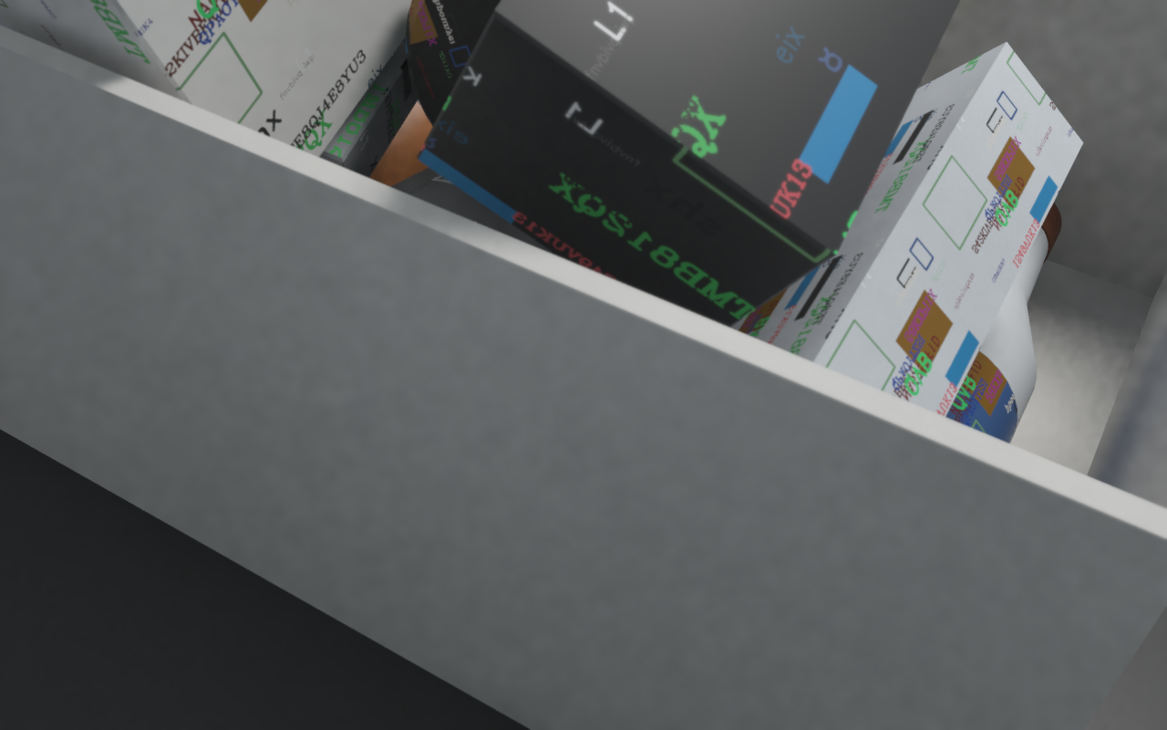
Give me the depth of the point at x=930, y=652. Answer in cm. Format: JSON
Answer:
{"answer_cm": 24}
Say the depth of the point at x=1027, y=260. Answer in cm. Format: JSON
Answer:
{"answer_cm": 45}
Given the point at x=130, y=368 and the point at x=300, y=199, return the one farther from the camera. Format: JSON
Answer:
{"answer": "point at x=130, y=368"}
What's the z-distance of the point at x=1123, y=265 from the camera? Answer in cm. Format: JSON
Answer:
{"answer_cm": 50}
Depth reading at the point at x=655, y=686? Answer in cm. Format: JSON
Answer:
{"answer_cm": 30}
